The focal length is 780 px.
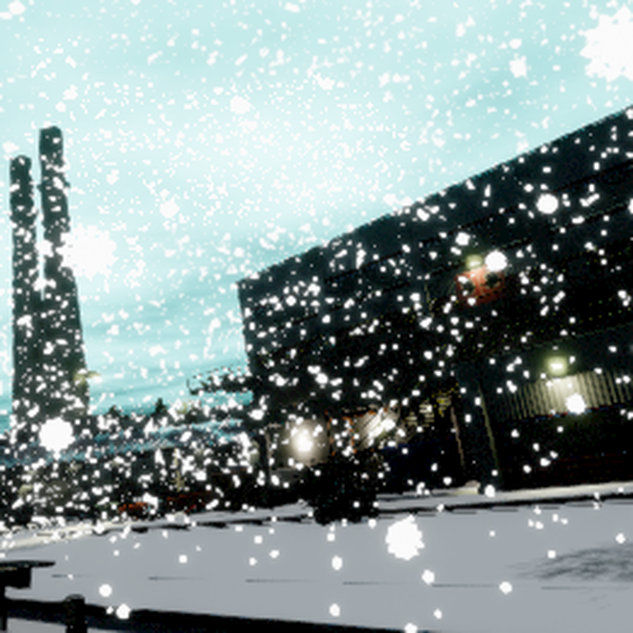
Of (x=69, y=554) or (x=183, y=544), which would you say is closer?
(x=183, y=544)

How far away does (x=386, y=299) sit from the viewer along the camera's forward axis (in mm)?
45890

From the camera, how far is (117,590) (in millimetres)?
19552

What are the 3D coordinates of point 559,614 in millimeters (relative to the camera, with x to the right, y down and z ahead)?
(3052, 3697, 10685)

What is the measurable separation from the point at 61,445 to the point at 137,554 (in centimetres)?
2915

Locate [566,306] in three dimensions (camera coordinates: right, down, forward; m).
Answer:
(11.61, -0.70, 37.24)

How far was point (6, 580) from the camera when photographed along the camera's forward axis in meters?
17.1

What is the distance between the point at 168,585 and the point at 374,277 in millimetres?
29865

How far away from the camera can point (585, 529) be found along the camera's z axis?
19641 mm

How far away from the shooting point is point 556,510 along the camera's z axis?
80.1 feet

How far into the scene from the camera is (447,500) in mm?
30311

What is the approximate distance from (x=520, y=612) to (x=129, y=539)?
104 feet

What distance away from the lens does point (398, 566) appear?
18491 millimetres

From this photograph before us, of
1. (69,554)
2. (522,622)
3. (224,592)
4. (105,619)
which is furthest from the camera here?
(69,554)

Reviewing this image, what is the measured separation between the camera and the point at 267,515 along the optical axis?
123 feet

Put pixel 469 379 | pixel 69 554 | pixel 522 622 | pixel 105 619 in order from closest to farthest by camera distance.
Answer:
pixel 522 622 → pixel 105 619 → pixel 469 379 → pixel 69 554

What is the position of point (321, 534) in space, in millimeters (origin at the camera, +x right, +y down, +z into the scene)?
(73, 7236, 27920)

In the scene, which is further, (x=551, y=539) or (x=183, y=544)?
(x=183, y=544)

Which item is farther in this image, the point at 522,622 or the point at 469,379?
the point at 469,379

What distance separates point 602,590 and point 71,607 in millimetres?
10743

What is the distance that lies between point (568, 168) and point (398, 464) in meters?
16.0

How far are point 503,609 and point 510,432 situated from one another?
65.2 ft

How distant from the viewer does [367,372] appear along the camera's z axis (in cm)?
4719
